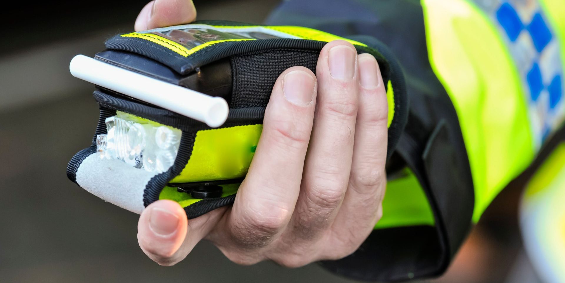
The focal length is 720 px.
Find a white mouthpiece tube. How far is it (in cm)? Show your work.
Position in the image: (151, 90)
Edge pixels: (70, 64), (227, 116)
Size in pixels = √((227 − 70)² + (116 − 64)²) = 165 px
True size ≈ 6.2 cm
Distance from the camera = focal length × true size ÷ size in pixels = 720 × 6.2 ÷ 165 = 27.1 cm
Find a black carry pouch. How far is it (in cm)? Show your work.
Position in the image: (211, 75)
Edge pixels: (67, 168), (375, 41)
Size in pixels = √((375 − 67)² + (168 − 41)²) = 333 px
True size ≈ 13.7 cm
Distance from the camera = focal length × true size ÷ size in pixels = 720 × 13.7 ÷ 333 = 29.6 cm
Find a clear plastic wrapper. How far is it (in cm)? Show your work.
Position in the image: (139, 142)
Edge pixels: (98, 135), (177, 150)
Size in pixels = √((177 − 98)² + (150 − 135)²) = 80 px
True size ≈ 3.3 cm
Distance from the camera = focal length × true size ÷ size in pixels = 720 × 3.3 ÷ 80 = 29.7 cm
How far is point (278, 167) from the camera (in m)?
0.306
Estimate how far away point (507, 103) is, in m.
0.411
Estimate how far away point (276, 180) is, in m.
0.309
